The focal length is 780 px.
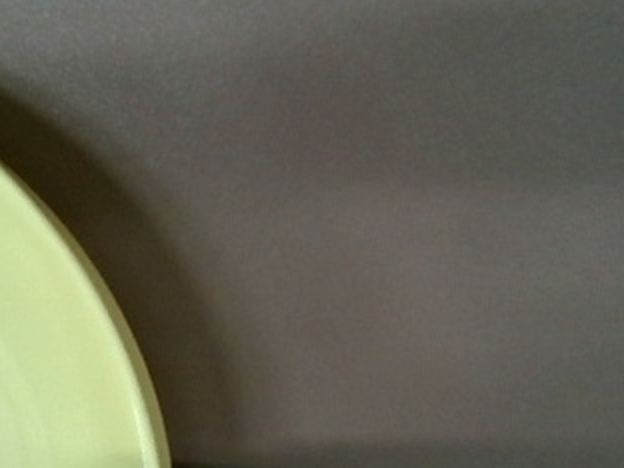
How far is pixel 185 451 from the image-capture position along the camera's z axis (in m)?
0.155

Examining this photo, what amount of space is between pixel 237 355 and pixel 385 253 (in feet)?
0.113

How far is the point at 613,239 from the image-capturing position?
0.137 meters

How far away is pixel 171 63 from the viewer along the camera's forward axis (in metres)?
0.134

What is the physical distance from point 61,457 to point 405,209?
84mm

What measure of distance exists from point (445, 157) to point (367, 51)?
22mm

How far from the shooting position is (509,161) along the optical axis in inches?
5.30

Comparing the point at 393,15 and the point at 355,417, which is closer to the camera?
the point at 393,15

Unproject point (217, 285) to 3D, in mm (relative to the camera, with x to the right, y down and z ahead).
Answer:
(-18, 10, 144)

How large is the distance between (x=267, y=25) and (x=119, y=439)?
83 millimetres

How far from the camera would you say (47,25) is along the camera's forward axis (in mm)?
134

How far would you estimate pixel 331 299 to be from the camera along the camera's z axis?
143 millimetres

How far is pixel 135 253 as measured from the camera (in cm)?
14.4

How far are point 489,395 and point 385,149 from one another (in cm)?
5.0

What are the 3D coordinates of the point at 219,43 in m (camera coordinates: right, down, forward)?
(-0.016, -0.033, 0.133)

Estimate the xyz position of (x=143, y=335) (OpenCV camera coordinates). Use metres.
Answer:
(-0.033, 0.020, 0.149)

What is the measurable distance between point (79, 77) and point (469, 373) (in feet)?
0.292

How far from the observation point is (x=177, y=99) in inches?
5.34

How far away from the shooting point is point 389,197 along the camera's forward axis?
138 millimetres
